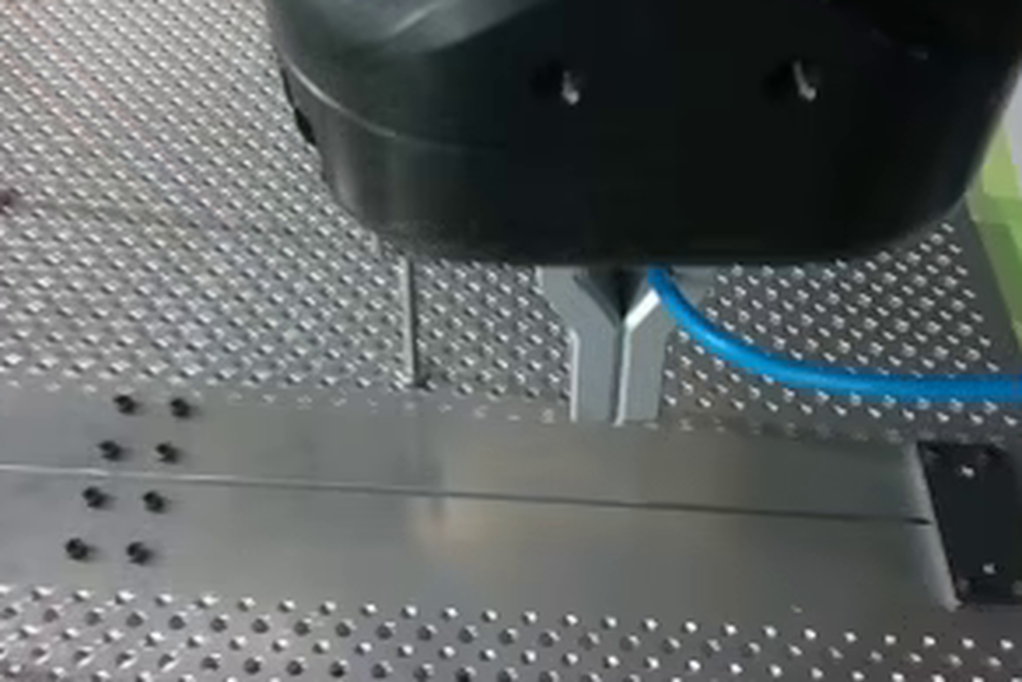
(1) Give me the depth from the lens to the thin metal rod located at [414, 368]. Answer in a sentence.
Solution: Seen from the camera, the thin metal rod located at [414, 368] lies at a depth of 61.5cm.
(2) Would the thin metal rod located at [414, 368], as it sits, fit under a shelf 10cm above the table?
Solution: Yep.
